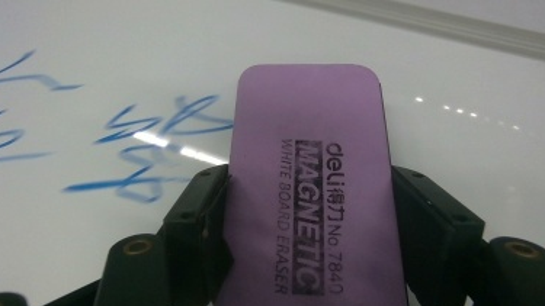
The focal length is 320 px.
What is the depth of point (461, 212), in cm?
6.8
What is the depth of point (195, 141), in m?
0.134
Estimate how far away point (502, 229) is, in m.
0.118
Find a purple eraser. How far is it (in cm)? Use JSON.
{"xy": [313, 293], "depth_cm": 7.5}
